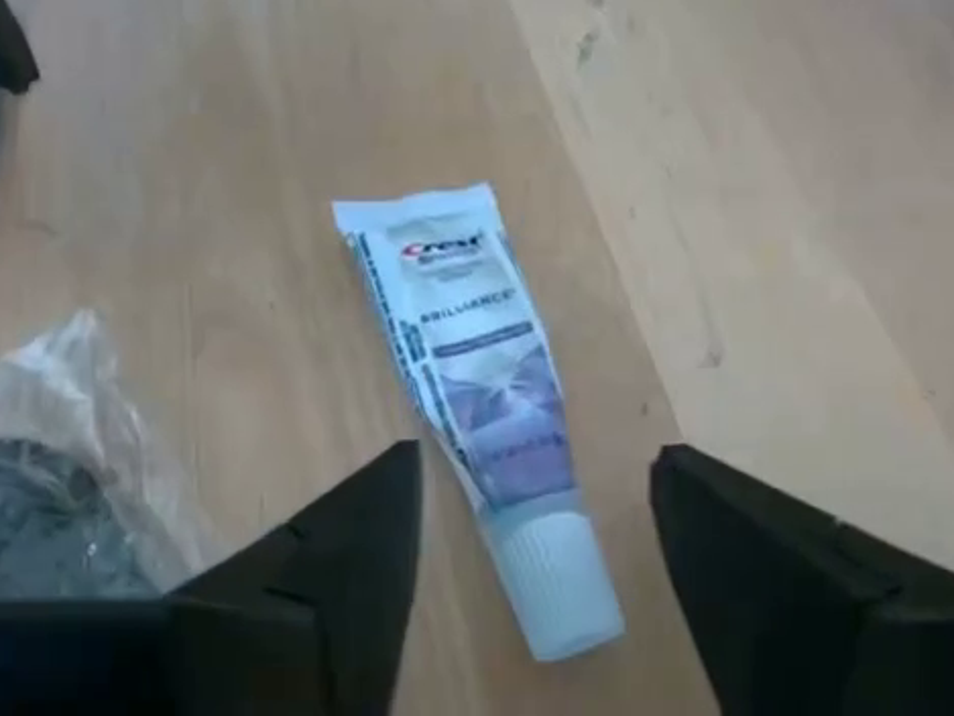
Prompt: What is the lateral distance, with direction, from the gripper tips to the white cap?
Response: 2 mm right

Prompt: by how far is the white cap above or below the gripper axis in the wrist cam image
Response: 16 mm down

Prompt: What horizontal-and-vertical displacement aligns the gripper with the white tube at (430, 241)?
1. 20 mm left / 29 mm up 2. 20 mm left / 29 mm down
Response: 1

